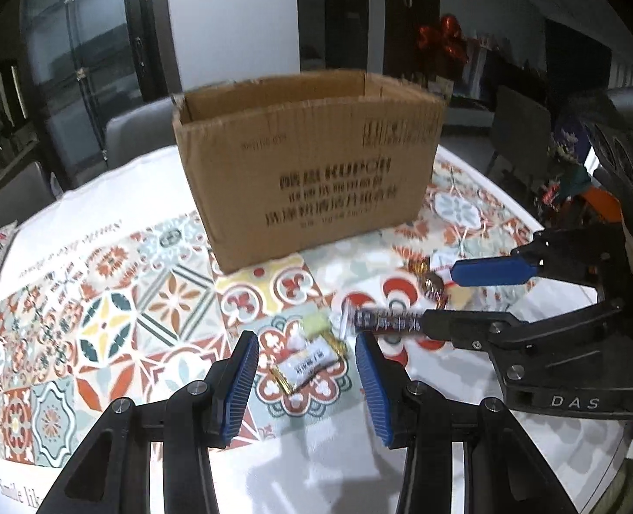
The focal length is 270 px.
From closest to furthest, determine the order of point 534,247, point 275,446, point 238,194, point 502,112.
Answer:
point 534,247 < point 275,446 < point 238,194 < point 502,112

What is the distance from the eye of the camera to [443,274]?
0.250 m

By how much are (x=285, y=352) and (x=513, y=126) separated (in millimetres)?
1550

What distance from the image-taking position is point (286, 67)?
1.103 meters

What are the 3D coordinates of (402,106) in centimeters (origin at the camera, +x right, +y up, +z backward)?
(7.1, 12.3, -18.6)

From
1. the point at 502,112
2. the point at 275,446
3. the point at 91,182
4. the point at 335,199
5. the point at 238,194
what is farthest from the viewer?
the point at 502,112

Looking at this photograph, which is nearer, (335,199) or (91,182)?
(335,199)

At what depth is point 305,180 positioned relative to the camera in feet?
0.689

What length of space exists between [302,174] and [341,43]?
322.5 cm

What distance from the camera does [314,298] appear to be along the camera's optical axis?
238 millimetres

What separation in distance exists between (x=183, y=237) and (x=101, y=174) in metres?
1.404

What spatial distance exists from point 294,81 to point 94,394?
0.395 metres

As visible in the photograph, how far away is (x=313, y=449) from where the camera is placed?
15.1 cm

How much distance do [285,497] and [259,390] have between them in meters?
0.086

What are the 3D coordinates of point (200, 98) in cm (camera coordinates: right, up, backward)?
(-12.7, 17.9, -23.9)

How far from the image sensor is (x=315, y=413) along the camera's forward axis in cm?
17.0

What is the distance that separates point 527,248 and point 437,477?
0.138m

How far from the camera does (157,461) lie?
13.1cm

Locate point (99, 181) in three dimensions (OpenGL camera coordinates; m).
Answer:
(-0.482, 0.178, -0.436)

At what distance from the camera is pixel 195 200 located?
0.187 metres

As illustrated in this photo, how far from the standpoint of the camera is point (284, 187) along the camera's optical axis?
207mm

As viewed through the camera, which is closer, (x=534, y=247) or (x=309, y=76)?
(x=534, y=247)

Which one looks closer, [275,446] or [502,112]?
[275,446]
